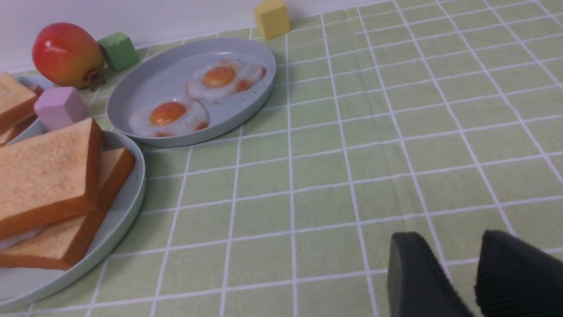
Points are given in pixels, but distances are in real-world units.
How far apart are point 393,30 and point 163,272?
0.364 meters

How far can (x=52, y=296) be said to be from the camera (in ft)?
0.963

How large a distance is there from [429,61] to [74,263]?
37.0cm

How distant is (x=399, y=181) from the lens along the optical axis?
12.08 inches

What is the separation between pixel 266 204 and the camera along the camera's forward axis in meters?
0.317

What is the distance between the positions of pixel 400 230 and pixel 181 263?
159mm

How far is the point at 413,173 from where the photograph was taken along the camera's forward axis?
30.9 cm

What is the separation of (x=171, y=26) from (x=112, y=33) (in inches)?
3.43

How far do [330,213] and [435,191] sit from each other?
0.078 meters

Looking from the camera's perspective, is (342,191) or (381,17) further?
(381,17)

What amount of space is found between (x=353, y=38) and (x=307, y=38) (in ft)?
0.198

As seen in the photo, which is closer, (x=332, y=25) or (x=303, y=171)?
(x=303, y=171)

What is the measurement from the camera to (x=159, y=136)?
1.299ft

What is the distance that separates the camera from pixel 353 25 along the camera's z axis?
496 mm

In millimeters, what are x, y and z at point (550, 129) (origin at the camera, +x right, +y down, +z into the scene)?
(203, -28, 313)

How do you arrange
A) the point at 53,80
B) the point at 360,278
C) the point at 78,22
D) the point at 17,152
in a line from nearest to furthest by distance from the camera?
the point at 360,278, the point at 17,152, the point at 53,80, the point at 78,22

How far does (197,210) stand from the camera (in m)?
0.327

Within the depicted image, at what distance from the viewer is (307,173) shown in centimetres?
33.2

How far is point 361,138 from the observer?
0.349 metres

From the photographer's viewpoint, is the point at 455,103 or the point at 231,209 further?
the point at 455,103

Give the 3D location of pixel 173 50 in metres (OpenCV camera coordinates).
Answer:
(-0.146, -0.144, 0.500)

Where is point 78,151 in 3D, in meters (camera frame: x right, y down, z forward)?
(-0.179, -0.012, 0.341)

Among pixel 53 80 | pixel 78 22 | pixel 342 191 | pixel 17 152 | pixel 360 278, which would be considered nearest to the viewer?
pixel 360 278
